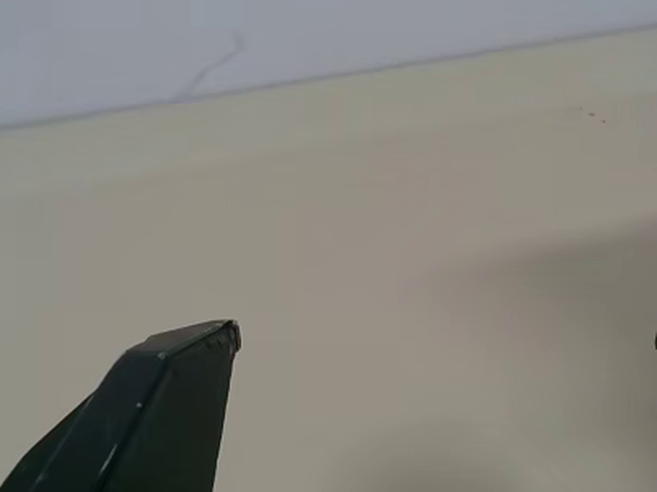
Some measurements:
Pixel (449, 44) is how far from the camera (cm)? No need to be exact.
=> Approximately 46cm
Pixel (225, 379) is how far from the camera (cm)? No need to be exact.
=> Approximately 10cm
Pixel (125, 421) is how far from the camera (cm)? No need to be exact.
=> Approximately 7cm
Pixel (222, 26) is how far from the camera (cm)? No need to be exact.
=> Approximately 44cm
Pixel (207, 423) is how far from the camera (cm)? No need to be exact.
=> Approximately 9cm
